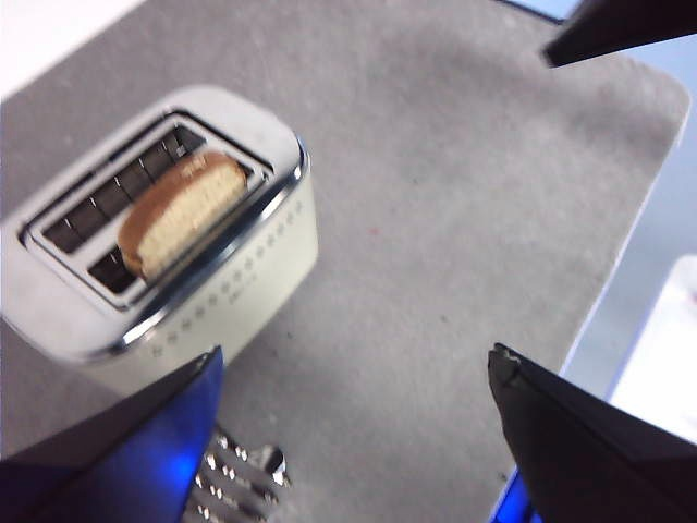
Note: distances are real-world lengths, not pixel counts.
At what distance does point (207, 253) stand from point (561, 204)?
1.433 ft

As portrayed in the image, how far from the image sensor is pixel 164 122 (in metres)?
0.435

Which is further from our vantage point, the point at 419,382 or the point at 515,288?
the point at 515,288

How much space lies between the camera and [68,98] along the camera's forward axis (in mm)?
675

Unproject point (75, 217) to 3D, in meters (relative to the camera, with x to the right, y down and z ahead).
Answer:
(-0.225, -0.036, 0.399)

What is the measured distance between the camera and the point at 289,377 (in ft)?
1.653

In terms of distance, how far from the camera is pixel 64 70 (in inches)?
27.57

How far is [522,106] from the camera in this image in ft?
2.236

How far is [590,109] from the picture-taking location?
2.220ft

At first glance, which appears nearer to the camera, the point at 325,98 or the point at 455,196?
the point at 455,196

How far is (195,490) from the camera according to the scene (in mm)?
454

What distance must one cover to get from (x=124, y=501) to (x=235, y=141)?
37.0cm

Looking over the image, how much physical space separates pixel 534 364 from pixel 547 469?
2.4cm

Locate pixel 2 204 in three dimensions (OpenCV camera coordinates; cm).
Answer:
(-42.5, -6.9, 59.5)

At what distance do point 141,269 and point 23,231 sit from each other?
0.114 metres

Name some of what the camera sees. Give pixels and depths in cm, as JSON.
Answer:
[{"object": "toaster", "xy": [245, 281], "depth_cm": 41.4}, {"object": "bread", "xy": [180, 209], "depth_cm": 33.0}]

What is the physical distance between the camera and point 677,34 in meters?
0.153

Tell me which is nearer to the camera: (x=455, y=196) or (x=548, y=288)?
(x=548, y=288)
